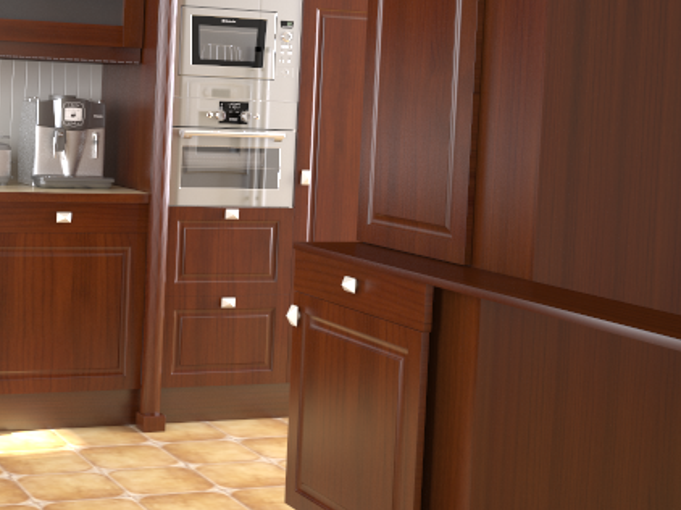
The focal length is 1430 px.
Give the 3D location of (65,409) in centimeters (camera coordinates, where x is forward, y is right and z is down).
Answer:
(483, -94, 53)

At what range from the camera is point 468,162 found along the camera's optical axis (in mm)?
3219

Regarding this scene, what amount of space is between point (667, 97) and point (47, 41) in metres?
2.35

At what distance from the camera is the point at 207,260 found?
499 cm

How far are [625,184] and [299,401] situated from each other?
0.99 meters

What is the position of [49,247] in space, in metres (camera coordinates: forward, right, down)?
(4.72, -0.97, -0.02)

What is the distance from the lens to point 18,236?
4.66m

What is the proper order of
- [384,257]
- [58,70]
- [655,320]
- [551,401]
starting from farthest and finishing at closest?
[58,70] → [384,257] → [551,401] → [655,320]

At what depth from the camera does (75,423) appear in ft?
15.9

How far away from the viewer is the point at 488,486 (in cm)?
306

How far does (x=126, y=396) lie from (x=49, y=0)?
1.39 metres

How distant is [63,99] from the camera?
4.88 m

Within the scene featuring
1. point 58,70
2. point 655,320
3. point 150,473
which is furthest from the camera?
point 58,70

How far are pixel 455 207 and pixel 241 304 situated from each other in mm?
1925

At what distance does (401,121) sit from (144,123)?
1662mm

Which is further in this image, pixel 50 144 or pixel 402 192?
pixel 50 144

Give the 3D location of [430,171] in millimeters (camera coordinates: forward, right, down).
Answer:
(3361, 207, -195)

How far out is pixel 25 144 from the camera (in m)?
4.99

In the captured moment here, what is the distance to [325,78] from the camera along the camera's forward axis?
5.12m

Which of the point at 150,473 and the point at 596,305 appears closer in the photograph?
the point at 596,305

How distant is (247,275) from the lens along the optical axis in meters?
5.08

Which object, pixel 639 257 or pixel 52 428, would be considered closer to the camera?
pixel 639 257

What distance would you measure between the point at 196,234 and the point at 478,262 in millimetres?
1909
